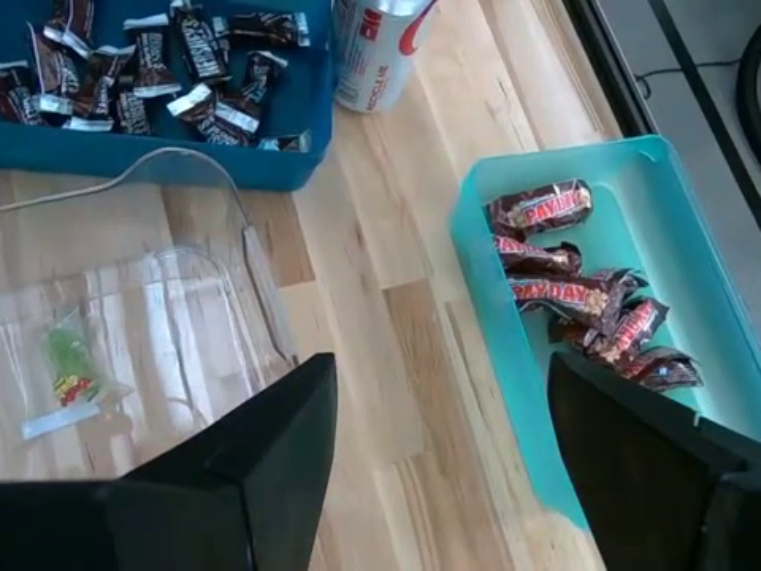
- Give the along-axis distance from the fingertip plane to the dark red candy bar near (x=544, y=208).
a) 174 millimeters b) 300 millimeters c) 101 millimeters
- b)
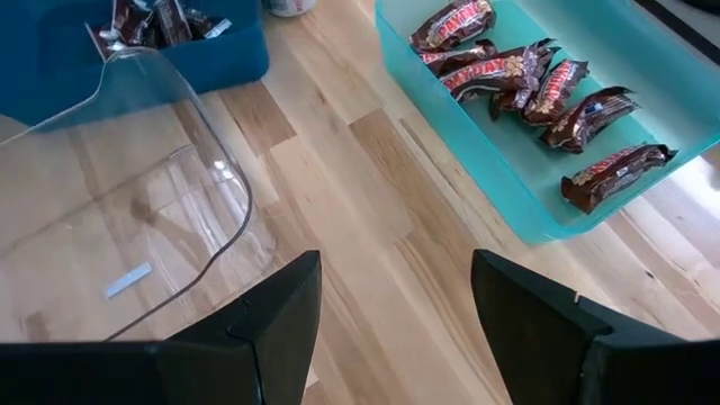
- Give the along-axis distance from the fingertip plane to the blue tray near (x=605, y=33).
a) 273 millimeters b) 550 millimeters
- a)
